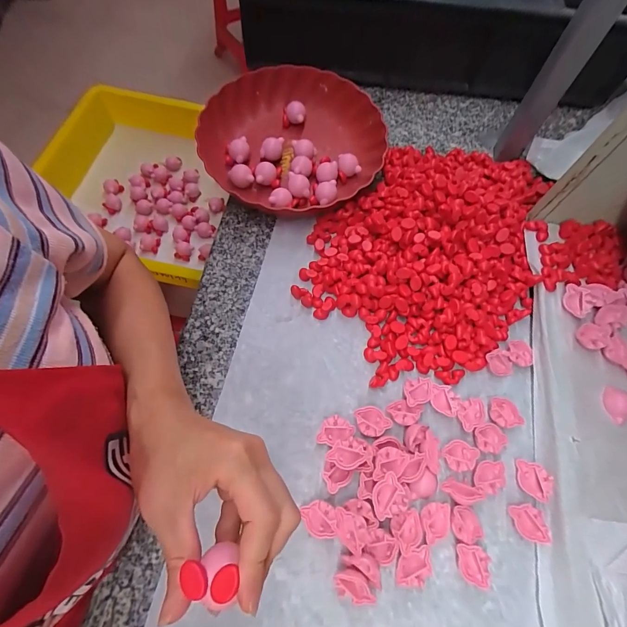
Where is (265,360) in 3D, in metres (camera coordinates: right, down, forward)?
(-0.052, 0.051, 0.387)

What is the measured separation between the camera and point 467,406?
0.365 m

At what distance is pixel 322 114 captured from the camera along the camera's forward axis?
53.6cm

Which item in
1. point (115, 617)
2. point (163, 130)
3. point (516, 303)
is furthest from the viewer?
point (163, 130)

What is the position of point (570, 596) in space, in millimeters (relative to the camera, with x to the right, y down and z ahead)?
(215, 236, 295)

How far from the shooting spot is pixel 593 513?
31.4 centimetres

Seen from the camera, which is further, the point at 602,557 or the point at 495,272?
the point at 495,272

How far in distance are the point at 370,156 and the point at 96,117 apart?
0.730 meters

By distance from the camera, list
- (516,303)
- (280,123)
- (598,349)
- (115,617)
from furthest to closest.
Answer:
1. (280,123)
2. (516,303)
3. (598,349)
4. (115,617)

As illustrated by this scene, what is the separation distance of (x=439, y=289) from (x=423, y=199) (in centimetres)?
12.0

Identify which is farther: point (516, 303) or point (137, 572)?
point (516, 303)

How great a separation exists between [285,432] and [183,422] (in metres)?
0.157

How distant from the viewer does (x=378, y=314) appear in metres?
0.397

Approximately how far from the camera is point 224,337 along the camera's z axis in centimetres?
39.6

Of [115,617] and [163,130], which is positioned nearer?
[115,617]

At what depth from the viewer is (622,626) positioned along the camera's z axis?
0.281m

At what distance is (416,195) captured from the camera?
437 millimetres

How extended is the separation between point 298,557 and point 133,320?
25.3cm

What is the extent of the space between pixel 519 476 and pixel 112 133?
1048mm

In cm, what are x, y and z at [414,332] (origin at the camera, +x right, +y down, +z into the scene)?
(11.4, 2.2, 39.7)

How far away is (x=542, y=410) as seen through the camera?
0.366m

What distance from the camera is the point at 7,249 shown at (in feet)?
0.584

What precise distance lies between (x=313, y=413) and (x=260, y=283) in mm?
166
